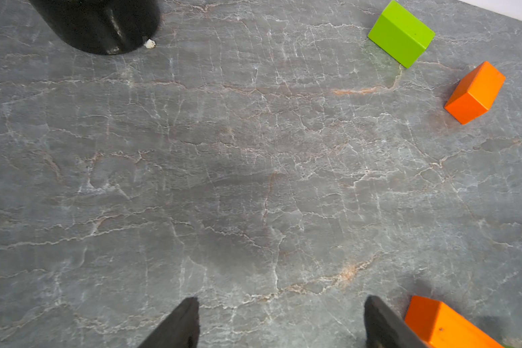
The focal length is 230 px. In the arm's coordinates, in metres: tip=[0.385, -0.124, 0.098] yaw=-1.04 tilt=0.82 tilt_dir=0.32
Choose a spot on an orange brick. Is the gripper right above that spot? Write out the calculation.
Orange brick: at (453, 334)
Where the gripper would land: (253, 289)
Offset right in the picture ≈ 0.141 m
Offset up in the picture ≈ -0.029 m
Picture right, in the arm's axes = (cos(yaw), sin(yaw)) = (cos(-1.04), sin(-1.04)) = (0.506, -0.862)
Picture up, in the arm's axes = (-sin(yaw), cos(yaw)) = (0.862, 0.506)
Move = offset right × picture right + offset up × picture up = 0.141 × (0.506, -0.862) + (-0.029) × (0.862, 0.506) = (0.046, -0.136) m
New position = tip + move = (0.385, -0.124) + (0.046, -0.136) = (0.431, -0.260) m
Length of the move = √(0.046² + (-0.136)²) = 0.144 m
Lined up (within 0.02 m)? 0.144 ≥ 0.02, so no
